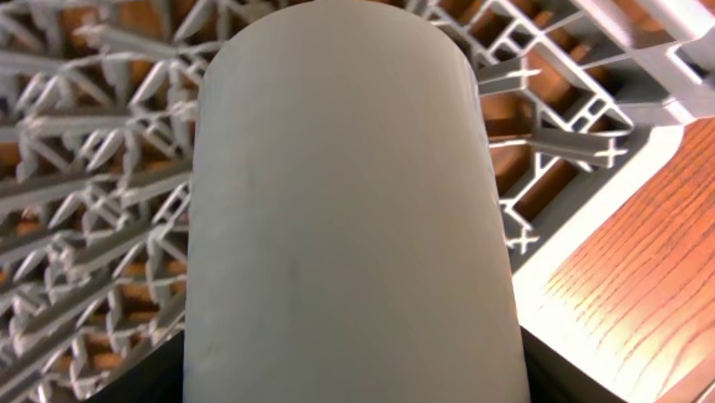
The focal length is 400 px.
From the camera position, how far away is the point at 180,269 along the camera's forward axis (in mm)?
282

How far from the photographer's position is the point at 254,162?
2.78 inches

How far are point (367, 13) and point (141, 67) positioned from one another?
234 millimetres

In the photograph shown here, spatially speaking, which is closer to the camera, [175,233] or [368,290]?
[368,290]

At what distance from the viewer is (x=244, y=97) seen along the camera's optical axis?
0.08 m

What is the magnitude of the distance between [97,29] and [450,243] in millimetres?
282

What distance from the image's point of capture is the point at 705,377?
0.31 meters

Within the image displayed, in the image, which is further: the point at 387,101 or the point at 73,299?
the point at 73,299

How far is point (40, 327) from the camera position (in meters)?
0.21

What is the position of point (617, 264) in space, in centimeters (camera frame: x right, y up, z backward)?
(18.2, -4.4, -28.8)

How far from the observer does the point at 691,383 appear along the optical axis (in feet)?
1.01

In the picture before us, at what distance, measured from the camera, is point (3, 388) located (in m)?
0.23

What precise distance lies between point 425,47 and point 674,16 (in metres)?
0.16

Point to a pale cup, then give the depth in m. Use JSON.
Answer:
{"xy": [345, 230], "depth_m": 0.064}

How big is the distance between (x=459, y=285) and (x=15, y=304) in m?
0.35

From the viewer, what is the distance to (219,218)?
72 millimetres

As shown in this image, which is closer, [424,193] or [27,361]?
[424,193]

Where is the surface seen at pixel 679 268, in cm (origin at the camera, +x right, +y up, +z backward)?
(22.5, -4.7, -28.9)
